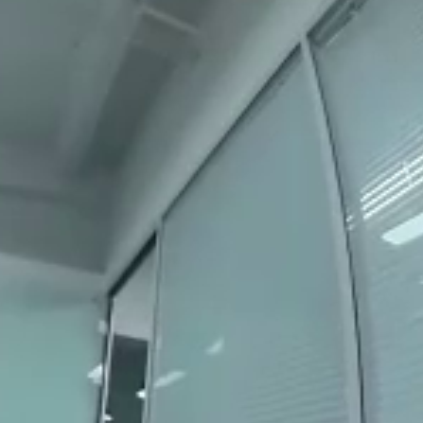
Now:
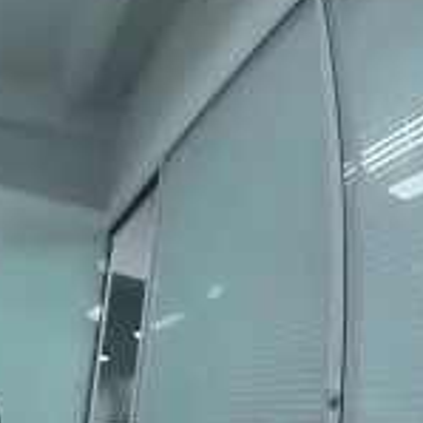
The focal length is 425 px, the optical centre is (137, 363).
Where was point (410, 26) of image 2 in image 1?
[403, 75]
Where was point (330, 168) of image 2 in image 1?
[332, 218]
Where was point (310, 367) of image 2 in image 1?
[320, 419]
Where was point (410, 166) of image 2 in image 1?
[406, 209]
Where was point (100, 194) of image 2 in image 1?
[98, 257]
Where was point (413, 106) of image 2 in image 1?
[413, 155]
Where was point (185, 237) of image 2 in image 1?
[187, 297]
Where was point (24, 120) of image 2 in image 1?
[21, 186]
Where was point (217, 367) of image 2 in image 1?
out of view
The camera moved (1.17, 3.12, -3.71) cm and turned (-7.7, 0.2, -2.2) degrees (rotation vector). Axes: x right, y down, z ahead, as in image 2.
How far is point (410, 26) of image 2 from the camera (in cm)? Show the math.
Same point in image 1: (403, 75)
Lens distortion: too large to triangulate
Depth by eye ≈ 70.0 cm
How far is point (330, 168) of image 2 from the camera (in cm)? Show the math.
Same point in image 1: (332, 218)
Lens distortion: too large to triangulate
Depth by eye ≈ 89.2 cm
